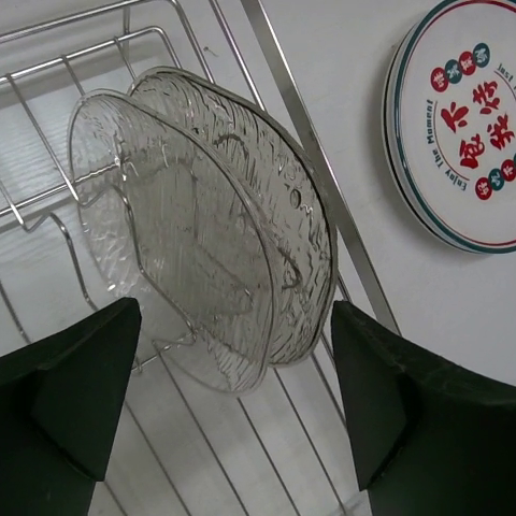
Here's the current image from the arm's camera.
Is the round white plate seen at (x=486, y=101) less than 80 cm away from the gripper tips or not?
yes
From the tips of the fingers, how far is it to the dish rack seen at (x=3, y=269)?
6.4 in
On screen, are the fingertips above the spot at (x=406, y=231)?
no
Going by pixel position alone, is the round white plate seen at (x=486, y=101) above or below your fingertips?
above
